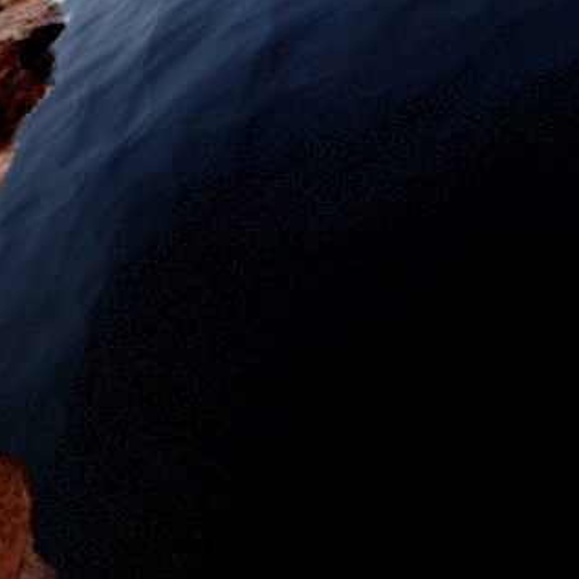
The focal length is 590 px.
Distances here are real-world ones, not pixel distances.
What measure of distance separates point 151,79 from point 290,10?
23.7ft

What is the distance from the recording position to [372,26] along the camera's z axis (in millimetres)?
21568

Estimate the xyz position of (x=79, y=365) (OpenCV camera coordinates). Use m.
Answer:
(-6.30, 2.27, 16.65)

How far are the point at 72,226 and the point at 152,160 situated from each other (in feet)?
13.4

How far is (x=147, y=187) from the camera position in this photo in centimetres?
2166

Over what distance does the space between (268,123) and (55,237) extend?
371 inches

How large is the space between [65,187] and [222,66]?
8430 mm

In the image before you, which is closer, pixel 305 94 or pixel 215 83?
pixel 305 94

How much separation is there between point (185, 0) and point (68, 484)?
27.9 meters

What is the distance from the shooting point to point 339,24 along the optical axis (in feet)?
74.7

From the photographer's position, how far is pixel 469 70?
57.4 ft

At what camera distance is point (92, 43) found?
36.9 metres

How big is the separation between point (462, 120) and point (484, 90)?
1.08 metres

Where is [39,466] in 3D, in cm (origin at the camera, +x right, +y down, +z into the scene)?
(-678, 478, 1465)

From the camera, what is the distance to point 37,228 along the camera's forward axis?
78.7 feet

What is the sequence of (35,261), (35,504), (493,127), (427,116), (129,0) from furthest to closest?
1. (129,0)
2. (35,261)
3. (427,116)
4. (493,127)
5. (35,504)

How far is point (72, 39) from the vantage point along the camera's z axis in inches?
1565

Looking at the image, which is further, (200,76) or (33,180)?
(33,180)

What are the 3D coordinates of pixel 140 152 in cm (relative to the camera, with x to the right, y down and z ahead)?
(-619, -549, 2382)

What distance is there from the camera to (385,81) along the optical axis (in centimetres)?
1904

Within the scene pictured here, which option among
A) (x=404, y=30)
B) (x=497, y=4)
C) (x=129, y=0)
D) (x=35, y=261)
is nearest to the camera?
(x=497, y=4)

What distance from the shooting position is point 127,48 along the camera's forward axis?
3277 cm

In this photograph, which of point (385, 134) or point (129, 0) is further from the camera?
point (129, 0)
